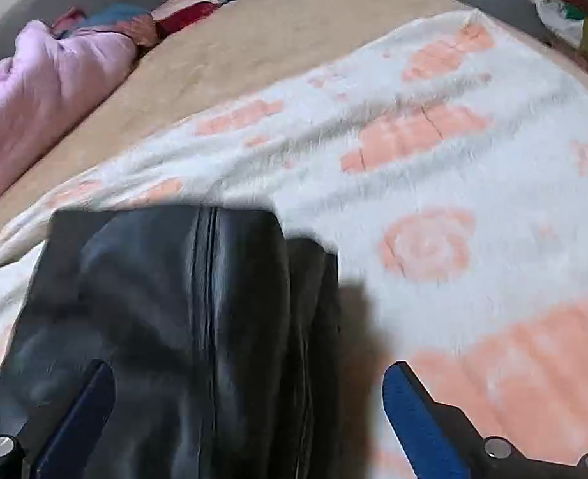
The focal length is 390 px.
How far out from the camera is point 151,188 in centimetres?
44.8

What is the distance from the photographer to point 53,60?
0.838 metres

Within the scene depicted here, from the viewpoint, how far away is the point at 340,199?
0.319 metres

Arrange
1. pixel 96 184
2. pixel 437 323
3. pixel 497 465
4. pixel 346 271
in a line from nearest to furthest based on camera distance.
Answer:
pixel 497 465 → pixel 437 323 → pixel 346 271 → pixel 96 184

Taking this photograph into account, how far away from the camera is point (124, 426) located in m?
0.141

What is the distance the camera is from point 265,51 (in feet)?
2.270

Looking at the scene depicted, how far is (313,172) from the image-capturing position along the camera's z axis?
1.166 ft

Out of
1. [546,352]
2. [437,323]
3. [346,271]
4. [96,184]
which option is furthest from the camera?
[96,184]

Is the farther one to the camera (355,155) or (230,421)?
(355,155)

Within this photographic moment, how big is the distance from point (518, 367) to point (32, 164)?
1.114 m

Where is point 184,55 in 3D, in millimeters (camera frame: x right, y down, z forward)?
(-286, -507, 953)

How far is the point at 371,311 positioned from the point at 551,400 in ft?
0.406

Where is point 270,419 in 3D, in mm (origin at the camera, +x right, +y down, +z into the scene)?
(-8, 71, 144)

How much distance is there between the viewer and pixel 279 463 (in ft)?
0.467

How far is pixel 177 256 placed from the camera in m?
0.177

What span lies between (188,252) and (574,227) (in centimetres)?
24.2

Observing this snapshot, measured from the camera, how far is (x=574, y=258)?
20.0cm

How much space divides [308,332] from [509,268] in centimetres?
13.4

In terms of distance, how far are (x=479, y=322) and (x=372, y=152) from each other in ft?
0.625

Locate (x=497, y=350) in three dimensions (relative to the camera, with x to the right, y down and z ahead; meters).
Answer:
(0.113, 0.058, 0.187)

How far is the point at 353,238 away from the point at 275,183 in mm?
114

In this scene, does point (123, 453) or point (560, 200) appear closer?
point (123, 453)
